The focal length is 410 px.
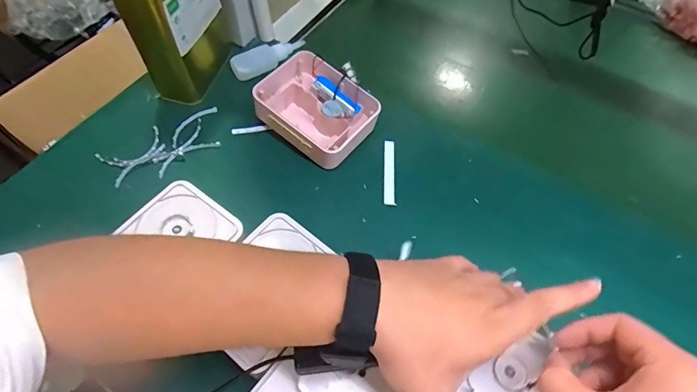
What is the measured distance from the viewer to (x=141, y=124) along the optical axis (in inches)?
18.70

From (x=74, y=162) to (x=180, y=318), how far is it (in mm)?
310

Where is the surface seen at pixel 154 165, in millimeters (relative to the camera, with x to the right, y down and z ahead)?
(-227, -35, 473)

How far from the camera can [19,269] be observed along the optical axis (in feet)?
0.866

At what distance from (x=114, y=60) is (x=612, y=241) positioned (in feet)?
3.951

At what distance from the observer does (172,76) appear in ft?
1.600

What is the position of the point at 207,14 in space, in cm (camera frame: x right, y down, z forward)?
(-16.6, -21.3, 47.6)

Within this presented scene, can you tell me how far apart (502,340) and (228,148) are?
0.365 meters

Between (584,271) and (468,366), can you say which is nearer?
(468,366)

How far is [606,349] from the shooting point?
0.318m

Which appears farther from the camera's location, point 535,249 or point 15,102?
point 15,102

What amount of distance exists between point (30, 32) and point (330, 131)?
1.126 metres

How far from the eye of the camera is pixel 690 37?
2.080 ft

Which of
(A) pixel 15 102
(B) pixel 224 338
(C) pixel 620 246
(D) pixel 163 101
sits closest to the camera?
(B) pixel 224 338

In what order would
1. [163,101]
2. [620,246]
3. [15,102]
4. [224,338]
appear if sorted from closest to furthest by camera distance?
[224,338], [620,246], [163,101], [15,102]

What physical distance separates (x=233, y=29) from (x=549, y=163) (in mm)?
706

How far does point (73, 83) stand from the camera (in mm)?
1074

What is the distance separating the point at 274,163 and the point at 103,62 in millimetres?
880

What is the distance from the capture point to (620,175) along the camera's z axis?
0.838 metres

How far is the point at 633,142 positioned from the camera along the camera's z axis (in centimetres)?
81.6

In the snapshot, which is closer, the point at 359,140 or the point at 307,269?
the point at 307,269

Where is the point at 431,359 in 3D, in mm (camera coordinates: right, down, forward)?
(57, 112, 278)

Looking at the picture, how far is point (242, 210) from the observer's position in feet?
1.627
